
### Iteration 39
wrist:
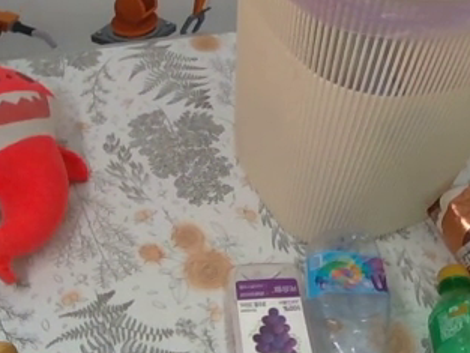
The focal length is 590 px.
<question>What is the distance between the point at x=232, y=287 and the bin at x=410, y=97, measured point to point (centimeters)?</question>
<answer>Roughly 20.8 cm.</answer>
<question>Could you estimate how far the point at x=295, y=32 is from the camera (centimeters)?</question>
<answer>44.7 cm from the camera.</answer>

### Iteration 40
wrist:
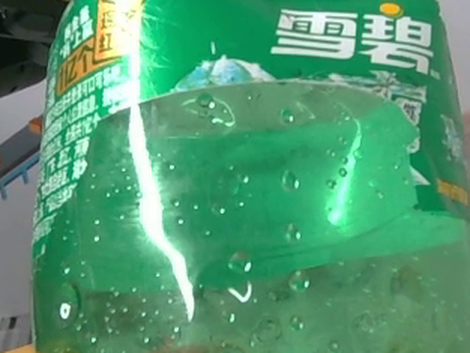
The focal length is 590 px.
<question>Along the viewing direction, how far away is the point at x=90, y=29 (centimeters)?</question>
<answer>It's 7.5 cm away.</answer>
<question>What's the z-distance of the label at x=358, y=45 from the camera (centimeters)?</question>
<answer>I'd estimate 6.9 cm.</answer>

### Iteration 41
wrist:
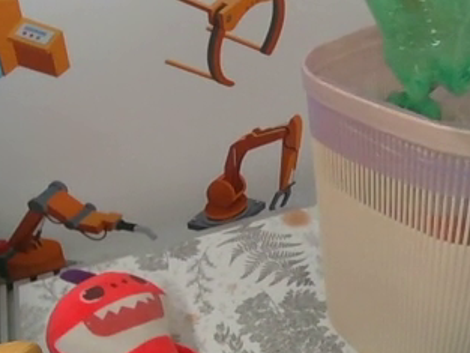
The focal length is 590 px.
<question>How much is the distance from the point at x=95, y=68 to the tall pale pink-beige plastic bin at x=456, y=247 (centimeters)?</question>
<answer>I get 48.1 cm.</answer>

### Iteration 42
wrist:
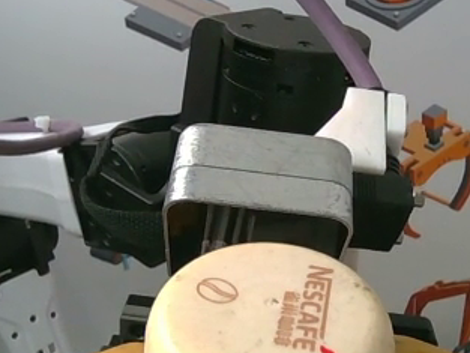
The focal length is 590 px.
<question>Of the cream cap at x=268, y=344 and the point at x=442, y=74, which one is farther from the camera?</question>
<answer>Farther: the point at x=442, y=74</answer>
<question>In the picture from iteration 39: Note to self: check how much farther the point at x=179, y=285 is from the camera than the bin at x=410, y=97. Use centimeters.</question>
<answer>9.5 cm farther.</answer>

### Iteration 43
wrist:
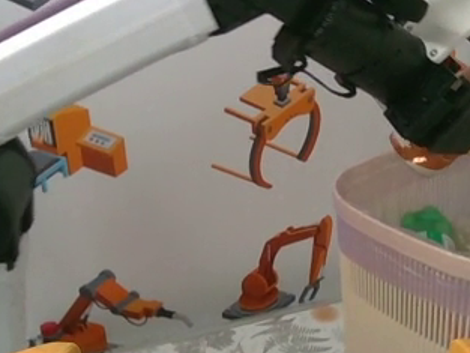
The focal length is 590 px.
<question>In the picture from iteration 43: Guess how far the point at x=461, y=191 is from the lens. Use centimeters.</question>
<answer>70.2 cm or so.</answer>
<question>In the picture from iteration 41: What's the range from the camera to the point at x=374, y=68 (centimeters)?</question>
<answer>Close to 60.4 cm.</answer>
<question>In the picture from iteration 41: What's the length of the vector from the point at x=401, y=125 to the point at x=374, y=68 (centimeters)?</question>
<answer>approx 19.8 cm</answer>
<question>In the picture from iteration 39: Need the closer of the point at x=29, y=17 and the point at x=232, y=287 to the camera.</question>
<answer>The nearer one is the point at x=232, y=287.</answer>
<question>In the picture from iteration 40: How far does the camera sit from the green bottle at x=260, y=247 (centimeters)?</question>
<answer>Roughly 6.1 cm from the viewpoint.</answer>
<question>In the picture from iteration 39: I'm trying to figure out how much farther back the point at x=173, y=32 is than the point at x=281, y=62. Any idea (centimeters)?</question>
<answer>Looks like 40.8 cm.</answer>
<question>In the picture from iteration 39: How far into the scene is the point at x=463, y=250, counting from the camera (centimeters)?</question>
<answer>It's roughly 53.4 cm from the lens.</answer>
